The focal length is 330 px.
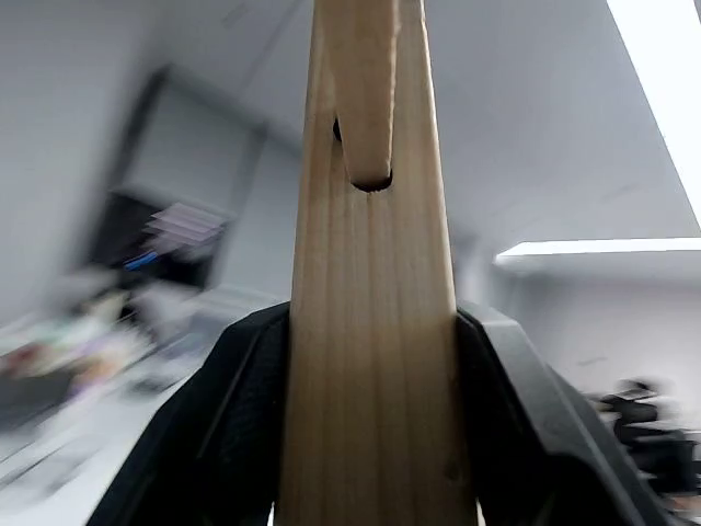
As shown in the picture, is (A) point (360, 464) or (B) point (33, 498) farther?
(B) point (33, 498)

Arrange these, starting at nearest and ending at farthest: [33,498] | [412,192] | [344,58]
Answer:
1. [344,58]
2. [412,192]
3. [33,498]

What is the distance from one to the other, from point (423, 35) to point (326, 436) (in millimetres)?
116

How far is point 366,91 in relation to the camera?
6.6 centimetres

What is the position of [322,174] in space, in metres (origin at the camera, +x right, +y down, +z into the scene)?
(-0.011, -0.030, 0.090)

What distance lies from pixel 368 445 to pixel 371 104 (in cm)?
7.0

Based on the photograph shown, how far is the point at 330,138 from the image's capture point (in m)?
0.09

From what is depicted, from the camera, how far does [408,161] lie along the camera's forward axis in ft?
0.29

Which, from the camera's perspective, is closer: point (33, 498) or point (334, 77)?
point (334, 77)

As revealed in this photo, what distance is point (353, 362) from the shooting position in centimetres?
7.4

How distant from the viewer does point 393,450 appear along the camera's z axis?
68mm

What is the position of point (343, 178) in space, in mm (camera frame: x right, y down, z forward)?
(-5, -29, 88)

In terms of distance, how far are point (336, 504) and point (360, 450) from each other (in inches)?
0.43

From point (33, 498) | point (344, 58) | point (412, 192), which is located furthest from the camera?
point (33, 498)

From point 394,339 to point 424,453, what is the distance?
0.078 ft

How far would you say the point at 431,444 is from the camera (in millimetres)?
68

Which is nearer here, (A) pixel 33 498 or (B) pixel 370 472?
(B) pixel 370 472

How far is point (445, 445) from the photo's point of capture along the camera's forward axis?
0.07 m

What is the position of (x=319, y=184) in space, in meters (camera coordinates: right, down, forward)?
(-0.012, -0.027, 0.089)

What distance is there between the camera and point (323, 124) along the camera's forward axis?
94 mm

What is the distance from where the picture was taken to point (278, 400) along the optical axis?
2.88 inches
